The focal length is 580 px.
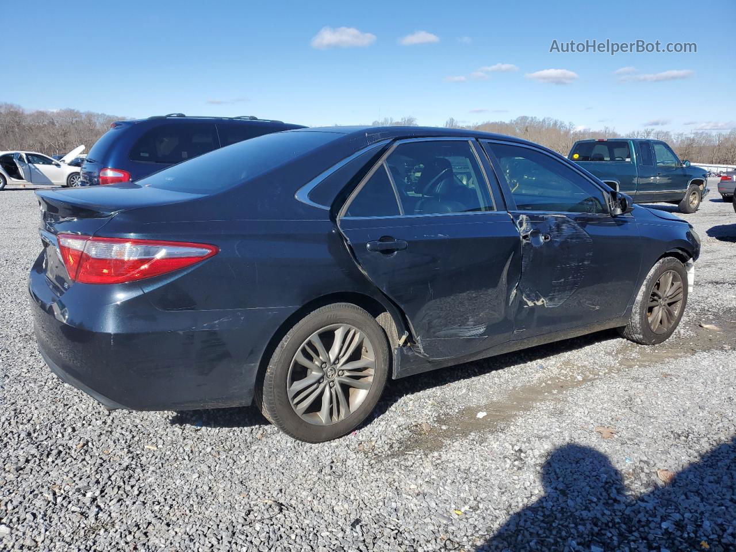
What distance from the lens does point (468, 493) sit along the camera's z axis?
2.69 meters

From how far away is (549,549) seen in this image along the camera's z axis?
2.31 meters

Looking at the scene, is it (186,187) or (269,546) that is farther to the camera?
(186,187)

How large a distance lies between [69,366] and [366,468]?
1476 mm

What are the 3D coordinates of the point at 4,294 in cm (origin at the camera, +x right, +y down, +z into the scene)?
(-359, 18, 577)

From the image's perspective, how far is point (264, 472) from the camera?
2.82 metres

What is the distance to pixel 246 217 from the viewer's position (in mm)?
2756

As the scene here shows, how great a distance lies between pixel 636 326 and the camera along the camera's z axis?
4.65 meters

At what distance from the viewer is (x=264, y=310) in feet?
8.93

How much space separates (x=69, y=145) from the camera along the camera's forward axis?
231ft

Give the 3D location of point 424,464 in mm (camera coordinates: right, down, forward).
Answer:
(280, 944, 2922)

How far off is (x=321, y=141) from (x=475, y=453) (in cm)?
190

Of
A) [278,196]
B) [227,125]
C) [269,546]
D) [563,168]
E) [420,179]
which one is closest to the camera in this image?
[269,546]

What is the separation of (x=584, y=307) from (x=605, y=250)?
0.43m

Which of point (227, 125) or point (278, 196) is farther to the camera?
point (227, 125)

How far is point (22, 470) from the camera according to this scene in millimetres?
2752

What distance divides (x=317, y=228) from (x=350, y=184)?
37 cm

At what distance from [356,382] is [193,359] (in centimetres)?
92

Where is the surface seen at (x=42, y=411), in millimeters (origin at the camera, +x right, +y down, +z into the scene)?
(-1850, 772, 3322)

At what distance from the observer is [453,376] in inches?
161

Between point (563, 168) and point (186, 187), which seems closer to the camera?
point (186, 187)

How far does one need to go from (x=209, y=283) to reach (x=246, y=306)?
0.20m

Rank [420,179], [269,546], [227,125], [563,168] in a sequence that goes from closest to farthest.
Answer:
[269,546]
[420,179]
[563,168]
[227,125]
